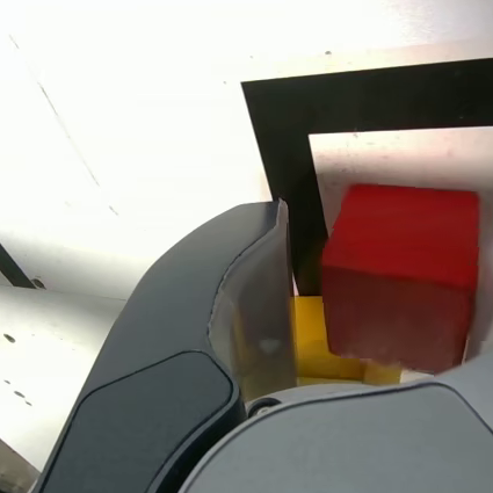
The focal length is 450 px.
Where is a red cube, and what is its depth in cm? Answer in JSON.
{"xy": [399, 259], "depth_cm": 11.9}
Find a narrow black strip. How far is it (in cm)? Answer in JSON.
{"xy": [11, 273], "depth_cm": 26.5}
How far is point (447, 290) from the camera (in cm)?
11.2
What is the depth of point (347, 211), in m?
0.136
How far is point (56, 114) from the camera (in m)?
0.170
